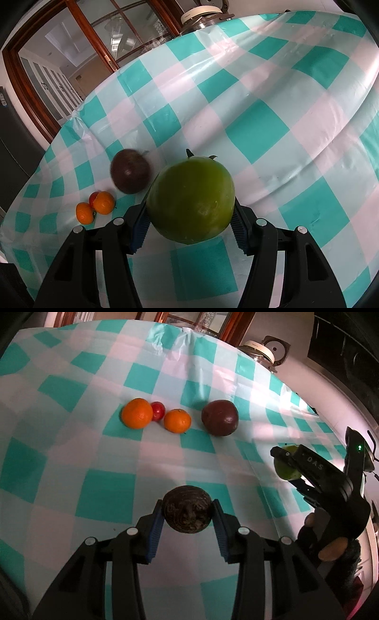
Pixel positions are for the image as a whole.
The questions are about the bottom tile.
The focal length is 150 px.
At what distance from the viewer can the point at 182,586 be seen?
0.295ft

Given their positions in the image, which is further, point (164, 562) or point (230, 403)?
point (230, 403)

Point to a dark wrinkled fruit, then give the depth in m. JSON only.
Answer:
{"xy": [186, 508], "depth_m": 0.101}

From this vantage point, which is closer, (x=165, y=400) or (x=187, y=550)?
(x=187, y=550)

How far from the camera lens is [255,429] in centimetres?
30.0

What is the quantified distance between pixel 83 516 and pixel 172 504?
3.23 inches

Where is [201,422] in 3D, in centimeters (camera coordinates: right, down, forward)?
(2.4, -8.7, 26.9)

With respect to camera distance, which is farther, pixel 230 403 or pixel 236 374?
pixel 236 374

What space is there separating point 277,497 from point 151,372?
315 mm

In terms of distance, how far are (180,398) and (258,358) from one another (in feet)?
2.732

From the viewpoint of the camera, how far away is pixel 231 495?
0.174 m

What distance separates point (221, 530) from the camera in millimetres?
81

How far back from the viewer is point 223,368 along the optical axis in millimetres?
260

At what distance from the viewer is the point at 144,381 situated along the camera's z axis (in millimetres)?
226

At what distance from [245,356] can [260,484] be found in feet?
0.990

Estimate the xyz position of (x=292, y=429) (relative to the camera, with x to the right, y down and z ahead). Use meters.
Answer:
(0.279, -0.103, 0.310)

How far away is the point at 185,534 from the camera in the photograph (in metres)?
0.123

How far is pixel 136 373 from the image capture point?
0.215 m
